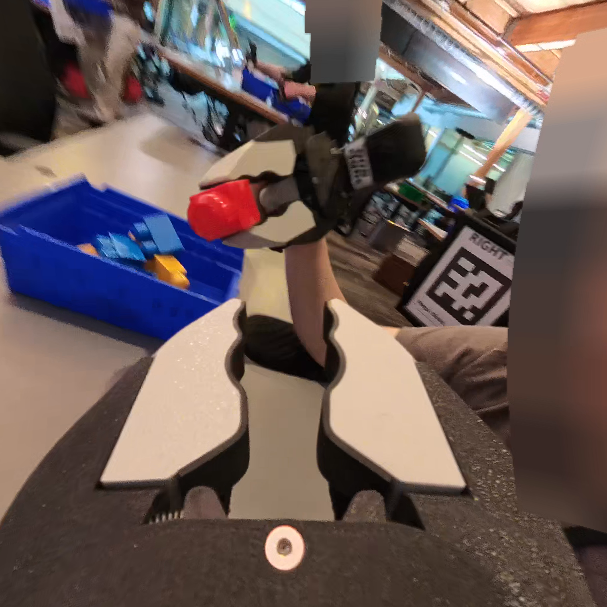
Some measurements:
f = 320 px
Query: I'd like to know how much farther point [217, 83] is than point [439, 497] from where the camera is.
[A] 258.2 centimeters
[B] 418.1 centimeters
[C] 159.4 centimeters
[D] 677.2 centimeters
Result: [C] 159.4 centimeters
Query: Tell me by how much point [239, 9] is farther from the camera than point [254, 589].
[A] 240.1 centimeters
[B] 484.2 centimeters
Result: [B] 484.2 centimeters
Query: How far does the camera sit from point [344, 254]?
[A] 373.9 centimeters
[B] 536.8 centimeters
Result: [A] 373.9 centimeters
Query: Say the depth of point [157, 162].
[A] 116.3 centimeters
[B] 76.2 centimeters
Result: [A] 116.3 centimeters
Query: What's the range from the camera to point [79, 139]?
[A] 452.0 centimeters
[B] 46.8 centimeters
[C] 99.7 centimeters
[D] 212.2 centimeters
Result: [C] 99.7 centimeters
